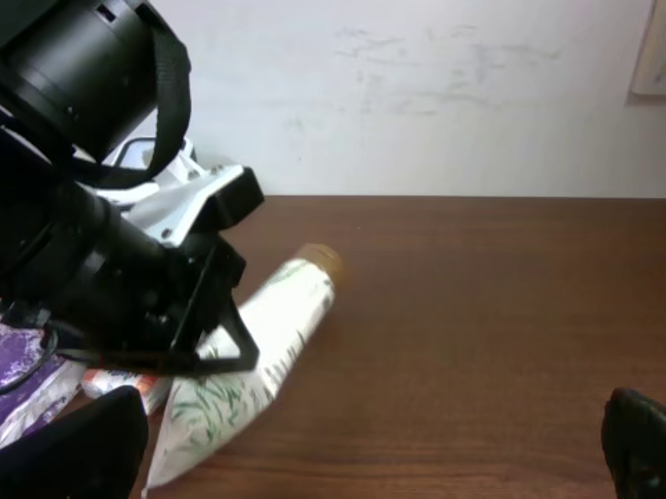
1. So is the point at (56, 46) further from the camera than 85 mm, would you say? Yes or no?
Yes
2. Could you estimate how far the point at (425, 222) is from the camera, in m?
0.552 m
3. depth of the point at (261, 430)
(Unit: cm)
29.8 cm
